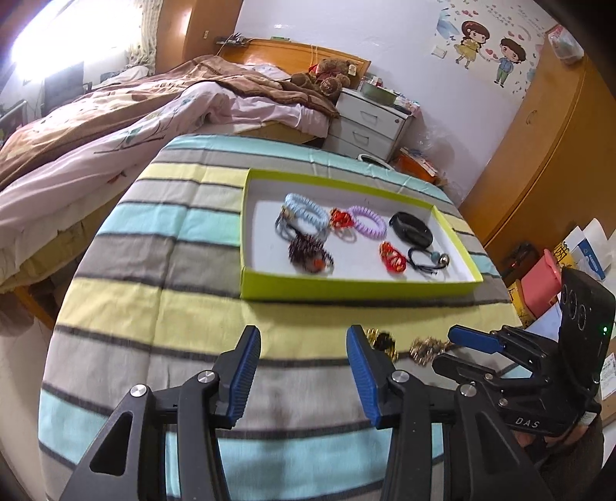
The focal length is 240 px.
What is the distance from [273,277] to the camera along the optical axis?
0.160 metres

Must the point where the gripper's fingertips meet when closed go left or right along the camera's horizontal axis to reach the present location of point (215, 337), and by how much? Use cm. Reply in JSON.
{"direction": "left", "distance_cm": 6.3}

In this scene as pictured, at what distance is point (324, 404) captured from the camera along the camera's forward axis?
14.4 centimetres

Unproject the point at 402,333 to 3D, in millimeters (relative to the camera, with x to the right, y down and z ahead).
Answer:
(89, 59, 199)

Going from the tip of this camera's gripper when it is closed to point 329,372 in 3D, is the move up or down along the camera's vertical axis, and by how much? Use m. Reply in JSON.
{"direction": "down", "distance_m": 0.040}

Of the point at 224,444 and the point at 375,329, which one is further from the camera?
the point at 375,329

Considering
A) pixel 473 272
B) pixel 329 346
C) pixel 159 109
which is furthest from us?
pixel 159 109

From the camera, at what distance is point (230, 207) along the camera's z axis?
24.2 cm

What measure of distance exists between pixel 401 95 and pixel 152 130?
5.032ft

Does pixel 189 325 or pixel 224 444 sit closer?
pixel 224 444

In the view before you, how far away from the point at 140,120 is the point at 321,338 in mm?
704

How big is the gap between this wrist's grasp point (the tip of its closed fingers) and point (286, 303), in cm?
5.9

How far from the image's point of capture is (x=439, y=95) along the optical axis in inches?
42.30

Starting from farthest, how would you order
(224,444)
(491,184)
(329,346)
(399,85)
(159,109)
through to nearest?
(399,85) > (491,184) > (159,109) > (329,346) > (224,444)

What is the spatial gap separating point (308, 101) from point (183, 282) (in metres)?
1.198

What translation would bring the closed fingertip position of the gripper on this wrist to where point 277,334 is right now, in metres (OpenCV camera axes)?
(-0.021, 0.013, 0.038)

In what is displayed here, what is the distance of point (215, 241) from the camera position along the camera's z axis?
0.206 meters

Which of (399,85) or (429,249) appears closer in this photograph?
(429,249)

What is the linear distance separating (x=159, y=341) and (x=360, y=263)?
19.4 cm

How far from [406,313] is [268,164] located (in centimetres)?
27.5

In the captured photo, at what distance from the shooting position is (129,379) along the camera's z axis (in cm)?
11.1

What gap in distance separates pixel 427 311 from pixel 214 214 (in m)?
0.247

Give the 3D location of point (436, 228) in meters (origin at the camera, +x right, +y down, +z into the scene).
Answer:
(0.200, -0.063, 0.321)

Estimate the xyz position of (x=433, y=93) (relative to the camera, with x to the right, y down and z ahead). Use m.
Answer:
(0.866, -1.191, 1.088)

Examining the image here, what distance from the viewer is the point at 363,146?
1197mm

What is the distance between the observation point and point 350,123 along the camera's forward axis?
1.135 meters

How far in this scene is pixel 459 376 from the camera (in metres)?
0.137
